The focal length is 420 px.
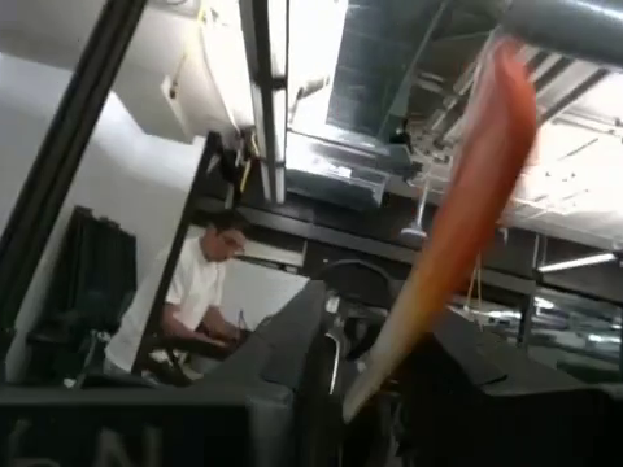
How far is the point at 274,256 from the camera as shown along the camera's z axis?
4.453 metres

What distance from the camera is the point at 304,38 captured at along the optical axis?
285.2 cm

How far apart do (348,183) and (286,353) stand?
434.3cm

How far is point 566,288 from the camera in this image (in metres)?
4.561

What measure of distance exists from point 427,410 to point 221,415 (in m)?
0.059

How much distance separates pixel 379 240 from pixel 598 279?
244.9 cm

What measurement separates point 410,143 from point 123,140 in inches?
107.84

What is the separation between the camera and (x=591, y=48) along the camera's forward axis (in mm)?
2132

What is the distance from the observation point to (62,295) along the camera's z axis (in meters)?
3.455

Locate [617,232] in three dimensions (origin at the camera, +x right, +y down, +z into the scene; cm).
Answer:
(343.4, -0.8, 458.3)

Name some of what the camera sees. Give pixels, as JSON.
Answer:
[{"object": "white shirt", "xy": [183, 305]}]

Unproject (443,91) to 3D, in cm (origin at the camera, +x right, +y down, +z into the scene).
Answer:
(96.6, -104.3, 304.5)

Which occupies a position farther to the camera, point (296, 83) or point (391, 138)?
point (391, 138)

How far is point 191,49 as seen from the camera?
3.326m

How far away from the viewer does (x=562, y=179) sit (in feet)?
13.089

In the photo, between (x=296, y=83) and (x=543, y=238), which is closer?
(x=296, y=83)

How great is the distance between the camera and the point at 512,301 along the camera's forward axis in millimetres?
4582

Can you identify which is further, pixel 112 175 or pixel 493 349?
pixel 112 175
